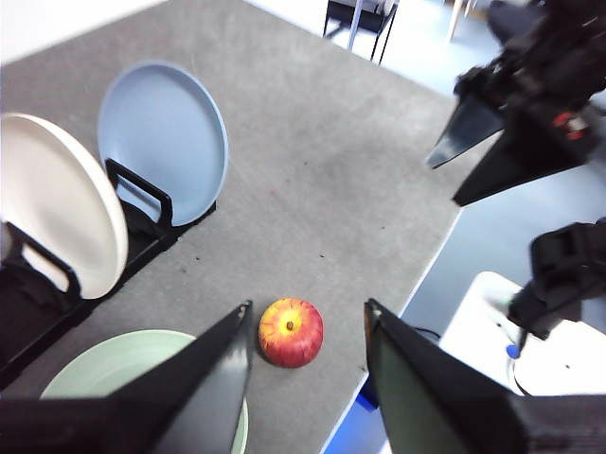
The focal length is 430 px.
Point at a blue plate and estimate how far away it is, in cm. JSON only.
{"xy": [161, 122], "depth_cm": 54.7}
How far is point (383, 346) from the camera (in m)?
0.108
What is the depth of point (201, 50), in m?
0.863
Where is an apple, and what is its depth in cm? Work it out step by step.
Position in the image: (291, 326)
Endpoints: (291, 298), (291, 367)
Size in pixels = 367 - 298 = 69 px
Real size ~ 7.2 cm
Depth = focal length * real size / size in pixels = 430 * 7.2 / 69 = 44.9 cm
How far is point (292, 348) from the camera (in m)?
0.442
